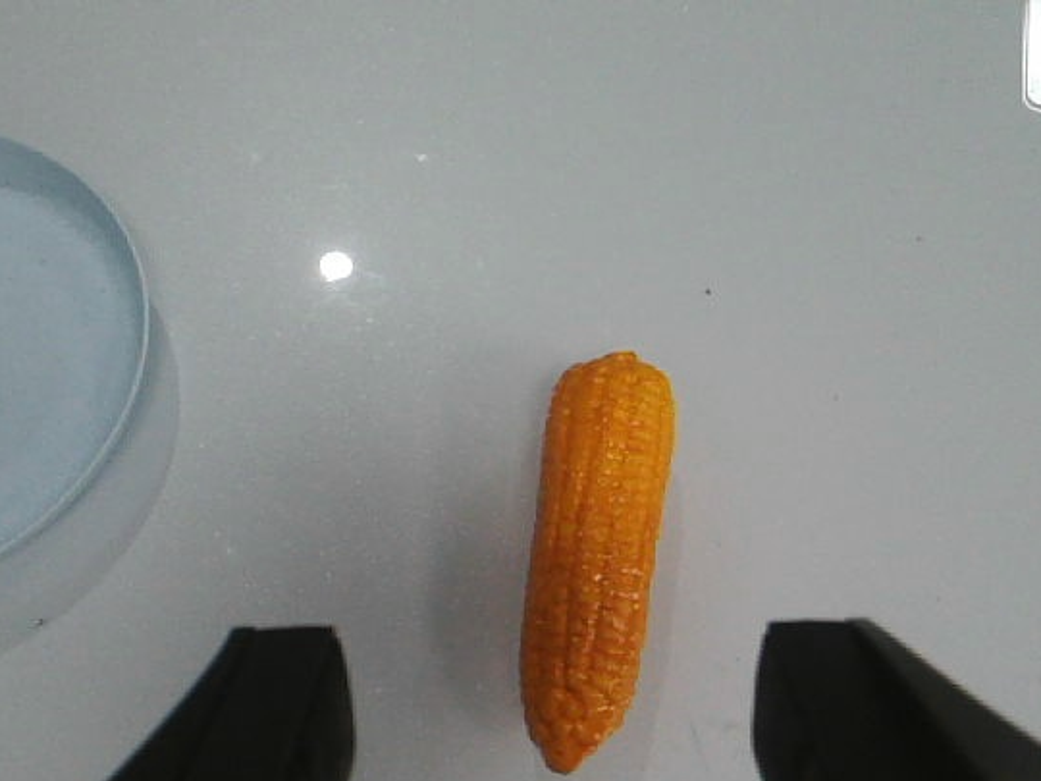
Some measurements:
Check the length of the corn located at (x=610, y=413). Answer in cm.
approx. 13.4 cm
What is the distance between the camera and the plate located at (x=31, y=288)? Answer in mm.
approx. 359 mm
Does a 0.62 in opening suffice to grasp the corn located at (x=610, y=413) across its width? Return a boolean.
false
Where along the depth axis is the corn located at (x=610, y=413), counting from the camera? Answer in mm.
approx. 309 mm
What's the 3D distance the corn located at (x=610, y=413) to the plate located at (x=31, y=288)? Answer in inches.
approx. 8.8 in
